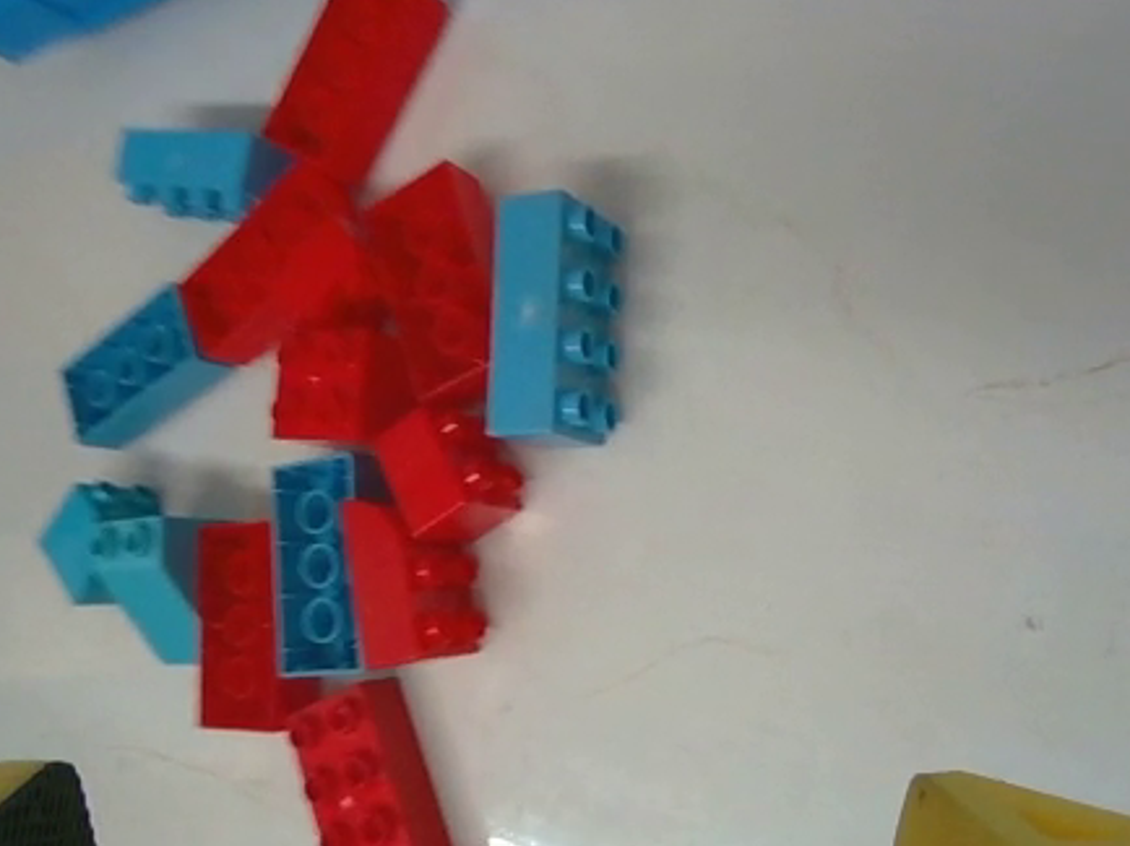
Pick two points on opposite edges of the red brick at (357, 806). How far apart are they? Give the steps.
Actual span ≈ 3.6 cm
Edges: (314, 821), (432, 782)
Span in pixels = √((432 - 314)² + (821 - 782)²) = 124 px
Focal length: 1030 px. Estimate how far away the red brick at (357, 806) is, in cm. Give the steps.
Depth = focal length · actual span / span in pixels = 1030 · 3.6 / 124 = 29.9 cm
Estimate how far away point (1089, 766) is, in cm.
21.5
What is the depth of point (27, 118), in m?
0.441
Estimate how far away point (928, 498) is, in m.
0.237
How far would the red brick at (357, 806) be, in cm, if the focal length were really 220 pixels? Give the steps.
Depth = focal length · actual span / span in pixels = 220 · 3.6 / 124 = 6.4 cm
